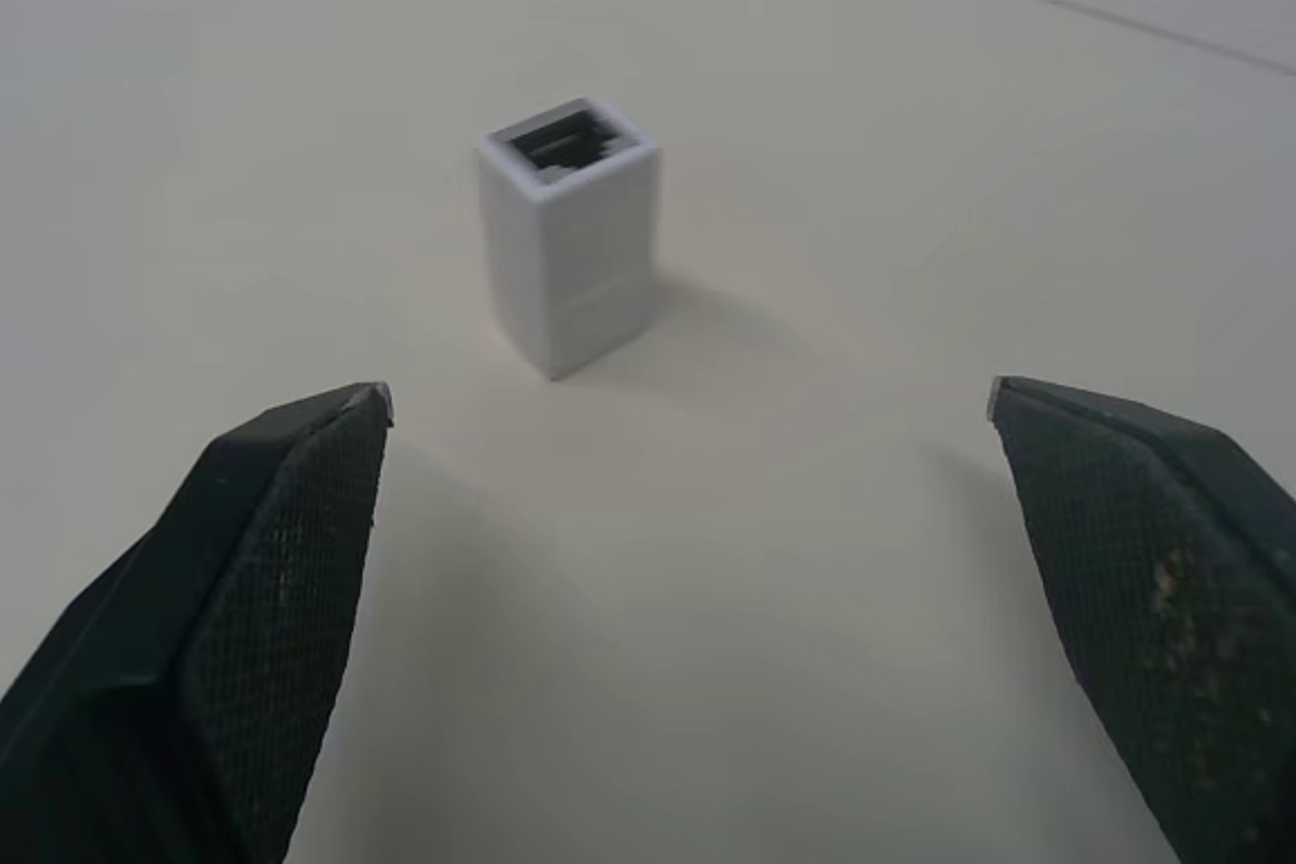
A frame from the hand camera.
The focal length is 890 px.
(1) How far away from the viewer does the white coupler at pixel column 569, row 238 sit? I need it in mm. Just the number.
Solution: 113
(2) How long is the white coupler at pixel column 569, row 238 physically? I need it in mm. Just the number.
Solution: 39
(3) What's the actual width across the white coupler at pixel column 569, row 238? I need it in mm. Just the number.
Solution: 24
